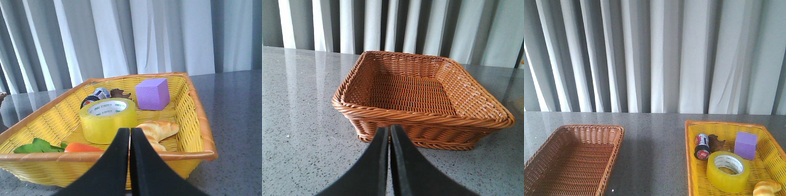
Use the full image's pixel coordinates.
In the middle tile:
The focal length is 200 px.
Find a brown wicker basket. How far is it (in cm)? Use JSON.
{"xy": [385, 116], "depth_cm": 24.4}
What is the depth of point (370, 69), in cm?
50.8
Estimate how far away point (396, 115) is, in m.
0.248
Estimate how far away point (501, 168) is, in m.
0.266
